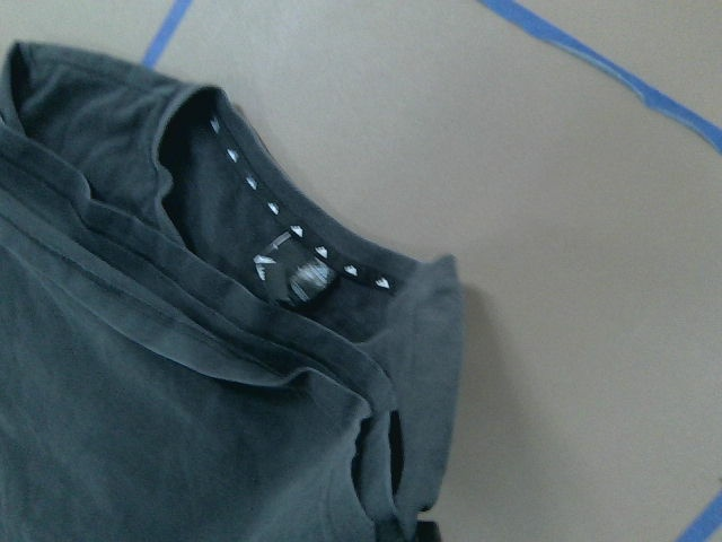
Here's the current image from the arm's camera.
The range offset of the surface at x=38, y=430 beyond the surface at x=423, y=123 is 5.6 centimetres.
Between the surface at x=657, y=375 and the surface at x=174, y=258, the one that comes first in depth is the surface at x=657, y=375.
